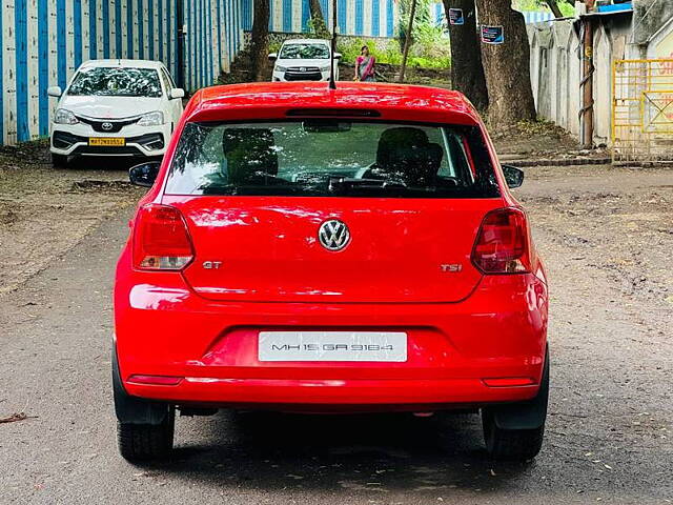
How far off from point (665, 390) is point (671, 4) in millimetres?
16150

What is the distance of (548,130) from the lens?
27.7 meters

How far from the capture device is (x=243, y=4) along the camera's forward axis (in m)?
68.4

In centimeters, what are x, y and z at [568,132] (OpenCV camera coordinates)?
(465, -242, 2756)

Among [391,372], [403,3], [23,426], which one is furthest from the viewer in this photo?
[403,3]

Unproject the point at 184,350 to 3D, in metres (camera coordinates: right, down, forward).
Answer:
(-0.56, 0.36, 5.08)

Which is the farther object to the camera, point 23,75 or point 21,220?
point 23,75

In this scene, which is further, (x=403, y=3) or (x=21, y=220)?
(x=403, y=3)

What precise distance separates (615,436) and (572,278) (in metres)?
5.02

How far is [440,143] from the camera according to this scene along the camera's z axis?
5.43 meters

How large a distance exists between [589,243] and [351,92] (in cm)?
788

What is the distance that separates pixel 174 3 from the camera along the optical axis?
151ft

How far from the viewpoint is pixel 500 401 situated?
17.0 ft

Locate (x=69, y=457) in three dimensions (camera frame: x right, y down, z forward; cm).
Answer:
(-111, 85, 572)

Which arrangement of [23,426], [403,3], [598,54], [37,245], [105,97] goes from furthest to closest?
[403,3], [598,54], [105,97], [37,245], [23,426]

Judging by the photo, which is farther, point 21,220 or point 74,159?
point 74,159

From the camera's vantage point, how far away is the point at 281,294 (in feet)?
16.6

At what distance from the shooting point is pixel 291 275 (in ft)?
16.7

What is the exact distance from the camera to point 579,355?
7.90m

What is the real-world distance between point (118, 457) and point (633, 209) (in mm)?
11084

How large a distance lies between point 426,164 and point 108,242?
8292 mm

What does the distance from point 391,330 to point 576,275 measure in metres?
6.35

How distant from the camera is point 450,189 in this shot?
17.2ft
